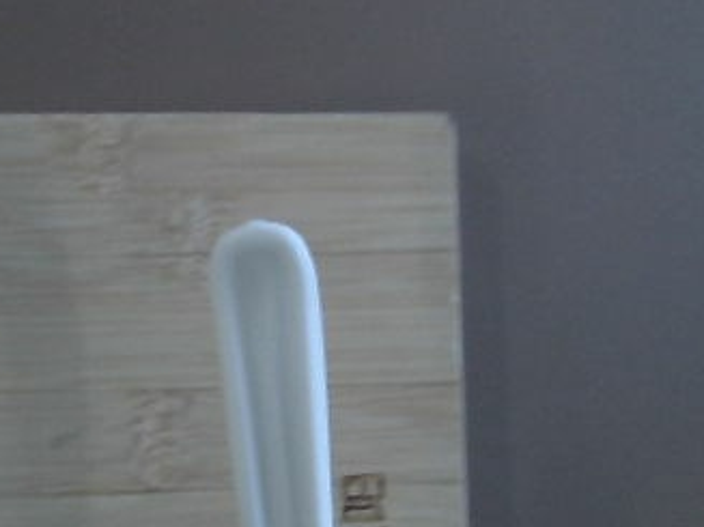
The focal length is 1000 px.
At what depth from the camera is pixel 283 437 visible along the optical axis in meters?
0.16

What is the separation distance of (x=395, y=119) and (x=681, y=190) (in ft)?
0.26

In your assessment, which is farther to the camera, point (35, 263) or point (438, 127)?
point (438, 127)

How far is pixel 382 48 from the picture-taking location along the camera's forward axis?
26.1cm

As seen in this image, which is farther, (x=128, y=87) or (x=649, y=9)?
(x=649, y=9)

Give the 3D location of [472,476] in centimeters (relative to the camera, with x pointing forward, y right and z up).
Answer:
(24.2, 2.9, -5.1)

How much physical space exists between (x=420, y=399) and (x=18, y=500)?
3.69 inches

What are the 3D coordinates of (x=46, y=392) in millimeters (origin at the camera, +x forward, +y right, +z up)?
(216, -68, -29)

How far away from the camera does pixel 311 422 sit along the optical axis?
16.6cm

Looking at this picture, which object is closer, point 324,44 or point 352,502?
point 352,502

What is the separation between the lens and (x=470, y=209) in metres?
0.26

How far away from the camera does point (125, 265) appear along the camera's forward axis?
225 mm

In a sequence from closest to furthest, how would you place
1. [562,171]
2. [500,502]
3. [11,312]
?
[11,312] < [500,502] < [562,171]

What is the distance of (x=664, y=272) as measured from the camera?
263 mm

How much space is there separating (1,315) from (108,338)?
0.081ft

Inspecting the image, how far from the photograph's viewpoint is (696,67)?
0.28 metres

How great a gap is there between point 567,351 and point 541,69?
73mm

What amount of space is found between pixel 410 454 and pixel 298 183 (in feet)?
0.22

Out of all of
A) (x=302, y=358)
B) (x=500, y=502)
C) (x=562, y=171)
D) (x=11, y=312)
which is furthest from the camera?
(x=562, y=171)

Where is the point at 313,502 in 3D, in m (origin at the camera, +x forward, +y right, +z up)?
(0.163, -0.006, -0.039)

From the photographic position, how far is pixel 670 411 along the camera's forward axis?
0.841 feet

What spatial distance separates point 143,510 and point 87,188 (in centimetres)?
7.5

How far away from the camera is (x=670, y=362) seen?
0.849 ft
